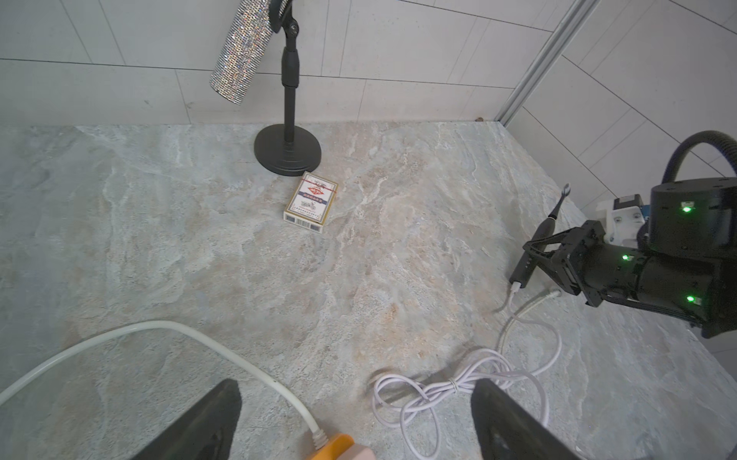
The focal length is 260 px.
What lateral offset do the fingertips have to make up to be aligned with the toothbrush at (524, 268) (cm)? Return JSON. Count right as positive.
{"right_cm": 26.4}
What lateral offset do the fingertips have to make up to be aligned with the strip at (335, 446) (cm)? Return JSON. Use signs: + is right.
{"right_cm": -2.0}
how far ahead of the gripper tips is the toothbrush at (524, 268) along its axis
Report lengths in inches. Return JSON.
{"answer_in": 11.1}
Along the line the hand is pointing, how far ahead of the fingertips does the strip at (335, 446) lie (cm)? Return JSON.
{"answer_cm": 6.3}
